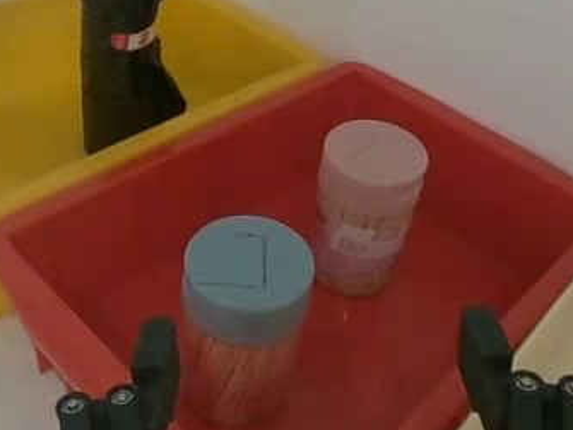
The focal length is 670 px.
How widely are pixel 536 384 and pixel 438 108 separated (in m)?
0.247

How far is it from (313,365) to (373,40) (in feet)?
0.656

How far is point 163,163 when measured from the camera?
31.5cm

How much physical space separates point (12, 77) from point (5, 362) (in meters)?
0.209

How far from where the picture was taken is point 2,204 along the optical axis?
281 millimetres

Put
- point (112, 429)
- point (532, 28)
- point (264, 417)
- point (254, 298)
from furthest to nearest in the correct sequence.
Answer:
point (532, 28)
point (264, 417)
point (254, 298)
point (112, 429)

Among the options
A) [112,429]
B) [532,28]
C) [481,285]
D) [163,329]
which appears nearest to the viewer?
[112,429]

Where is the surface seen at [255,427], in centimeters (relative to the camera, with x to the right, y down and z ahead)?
(-1.3, 9.1, 29.4)

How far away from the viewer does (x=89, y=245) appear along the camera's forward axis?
1.008 ft

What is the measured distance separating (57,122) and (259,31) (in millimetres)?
144

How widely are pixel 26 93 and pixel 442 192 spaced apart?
0.280 m

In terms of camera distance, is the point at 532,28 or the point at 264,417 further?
the point at 532,28

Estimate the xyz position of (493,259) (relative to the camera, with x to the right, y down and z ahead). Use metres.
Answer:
(0.117, 0.025, 0.379)

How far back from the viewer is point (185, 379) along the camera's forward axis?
0.283m

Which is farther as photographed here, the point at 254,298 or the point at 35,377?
the point at 35,377

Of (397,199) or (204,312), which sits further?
(397,199)

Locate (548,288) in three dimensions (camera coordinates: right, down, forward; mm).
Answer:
(109, 30, 279)

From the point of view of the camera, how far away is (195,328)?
25.6 cm

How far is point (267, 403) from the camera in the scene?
284 mm

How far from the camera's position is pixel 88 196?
0.956 ft

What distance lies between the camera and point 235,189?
0.367m

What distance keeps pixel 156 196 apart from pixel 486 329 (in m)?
0.195

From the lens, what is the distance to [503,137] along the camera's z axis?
1.192 ft
